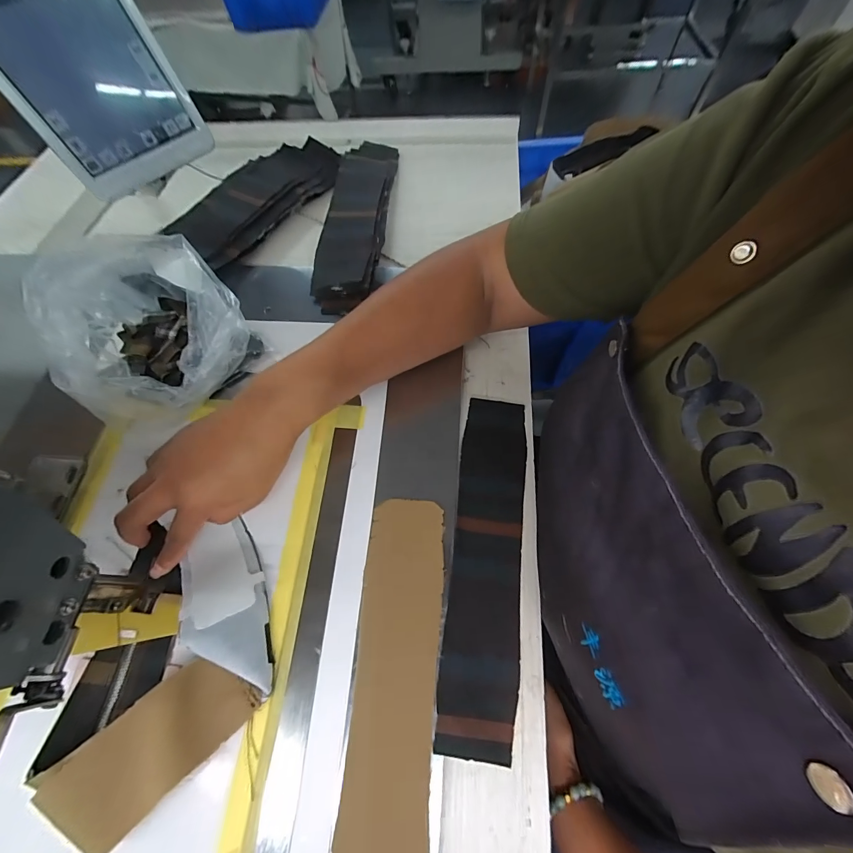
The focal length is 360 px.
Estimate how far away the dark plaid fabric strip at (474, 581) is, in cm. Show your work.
Edge pixels: (490, 401), (474, 759)
Actual span ≈ 29.7 cm
Span in pixels = √((490 − 474)² + (759 − 401)²) = 358 px
Distance from the camera = focal length × actual span / span in pixels = 360 × 29.7 / 358 = 29.9 cm
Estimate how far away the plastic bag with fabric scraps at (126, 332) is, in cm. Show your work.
Edge pixels: (34, 330), (250, 330)
Actual span ≈ 20.5 cm
Span in pixels = 250 − 34 = 216 px
Distance from the camera = focal length × actual span / span in pixels = 360 × 20.5 / 216 = 34.2 cm
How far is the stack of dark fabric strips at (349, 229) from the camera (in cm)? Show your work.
Edge pixels: (375, 144), (333, 315)
Actual span ≈ 23.1 cm
Span in pixels = √((375 − 333)² + (315 − 144)²) = 176 px
Distance from the camera = focal length × actual span / span in pixels = 360 × 23.1 / 176 = 47.2 cm
